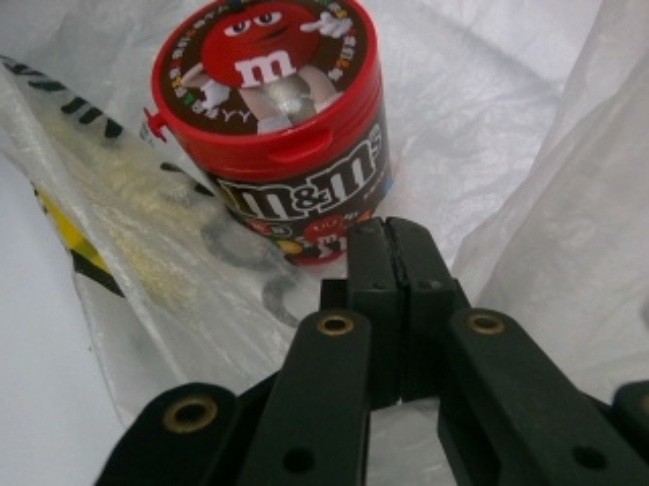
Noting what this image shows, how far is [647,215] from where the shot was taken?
158 millimetres

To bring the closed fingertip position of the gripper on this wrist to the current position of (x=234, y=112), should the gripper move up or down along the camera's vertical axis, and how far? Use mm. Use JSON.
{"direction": "up", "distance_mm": 39}

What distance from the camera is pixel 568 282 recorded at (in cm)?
15.2

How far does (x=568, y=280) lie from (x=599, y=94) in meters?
0.092

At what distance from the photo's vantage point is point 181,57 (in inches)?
4.99

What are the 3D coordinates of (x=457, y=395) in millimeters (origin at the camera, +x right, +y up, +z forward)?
(22, -25, 71)

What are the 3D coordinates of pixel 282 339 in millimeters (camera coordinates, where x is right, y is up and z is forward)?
(-15, -36, 165)

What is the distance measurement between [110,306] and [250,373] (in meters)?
0.064

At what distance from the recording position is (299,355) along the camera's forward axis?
66mm

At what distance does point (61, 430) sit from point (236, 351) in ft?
0.218

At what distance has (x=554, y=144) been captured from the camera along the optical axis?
7.00 inches

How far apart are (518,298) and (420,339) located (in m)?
0.090

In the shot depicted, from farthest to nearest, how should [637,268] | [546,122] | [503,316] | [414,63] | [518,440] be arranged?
[414,63]
[546,122]
[637,268]
[503,316]
[518,440]

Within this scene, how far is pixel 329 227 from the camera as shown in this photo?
0.489 feet

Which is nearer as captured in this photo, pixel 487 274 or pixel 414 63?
pixel 487 274

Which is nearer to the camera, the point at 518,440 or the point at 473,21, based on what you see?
the point at 518,440

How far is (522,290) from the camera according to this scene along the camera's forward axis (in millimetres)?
155

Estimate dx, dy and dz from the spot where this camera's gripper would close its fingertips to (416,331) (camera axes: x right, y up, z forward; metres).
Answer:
(0.000, -0.010, -0.031)

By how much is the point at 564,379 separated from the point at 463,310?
2.1cm

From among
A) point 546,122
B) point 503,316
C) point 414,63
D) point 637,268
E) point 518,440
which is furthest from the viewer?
point 414,63

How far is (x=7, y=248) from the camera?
20.8cm

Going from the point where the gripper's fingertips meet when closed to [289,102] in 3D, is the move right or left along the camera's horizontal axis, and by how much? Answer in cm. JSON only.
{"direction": "left", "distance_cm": 2.6}

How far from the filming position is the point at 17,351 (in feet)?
0.596

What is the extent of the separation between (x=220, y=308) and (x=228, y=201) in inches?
1.86

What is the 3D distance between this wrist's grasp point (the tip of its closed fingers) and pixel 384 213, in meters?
0.070

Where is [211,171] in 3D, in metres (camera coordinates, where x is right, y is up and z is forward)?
(-0.031, 0.020, 0.127)

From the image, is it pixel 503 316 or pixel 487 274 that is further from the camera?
pixel 487 274
